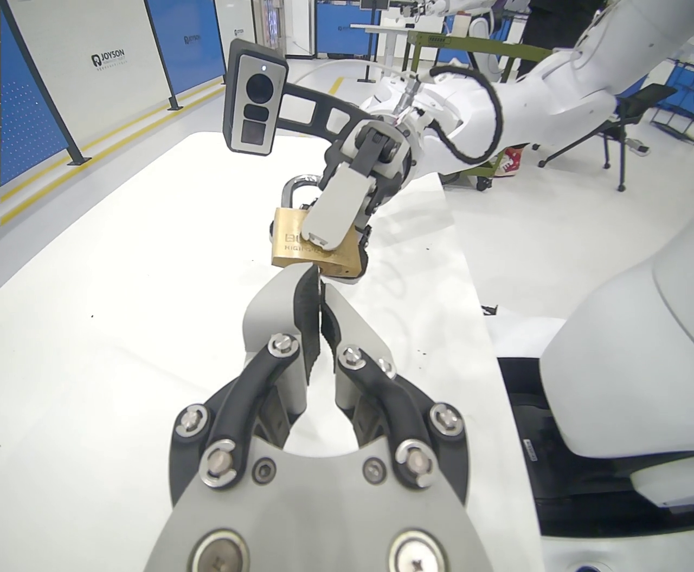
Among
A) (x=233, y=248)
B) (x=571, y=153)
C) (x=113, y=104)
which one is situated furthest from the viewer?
(x=571, y=153)

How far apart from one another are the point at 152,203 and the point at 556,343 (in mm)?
638

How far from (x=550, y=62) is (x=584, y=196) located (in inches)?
90.53

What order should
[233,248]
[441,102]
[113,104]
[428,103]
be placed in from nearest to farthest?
[428,103] → [441,102] → [233,248] → [113,104]

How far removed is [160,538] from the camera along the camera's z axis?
0.154ft

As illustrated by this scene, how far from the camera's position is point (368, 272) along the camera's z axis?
32.8 centimetres

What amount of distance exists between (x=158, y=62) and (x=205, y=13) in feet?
3.886

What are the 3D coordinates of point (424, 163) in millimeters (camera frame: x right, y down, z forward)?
(107, -141, 286)

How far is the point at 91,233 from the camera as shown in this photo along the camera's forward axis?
36.8cm

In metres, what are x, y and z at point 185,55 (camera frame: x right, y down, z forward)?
(-1.614, -2.640, 2.730)

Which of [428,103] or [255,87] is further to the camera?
[428,103]

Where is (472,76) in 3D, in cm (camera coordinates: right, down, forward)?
(9.9, -14.6, 16.7)

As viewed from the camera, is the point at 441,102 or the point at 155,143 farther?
the point at 155,143

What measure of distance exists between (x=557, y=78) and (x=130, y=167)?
2.426m

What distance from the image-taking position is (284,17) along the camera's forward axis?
3.989 metres

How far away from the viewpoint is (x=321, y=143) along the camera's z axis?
0.604 metres

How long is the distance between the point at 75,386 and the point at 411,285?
35.8 centimetres

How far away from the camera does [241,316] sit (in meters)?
0.279

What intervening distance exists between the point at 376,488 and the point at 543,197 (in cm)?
247.3

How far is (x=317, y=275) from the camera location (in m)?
0.120

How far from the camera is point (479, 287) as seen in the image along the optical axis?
1225mm

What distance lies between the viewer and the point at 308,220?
123mm

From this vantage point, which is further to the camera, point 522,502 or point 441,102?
point 441,102
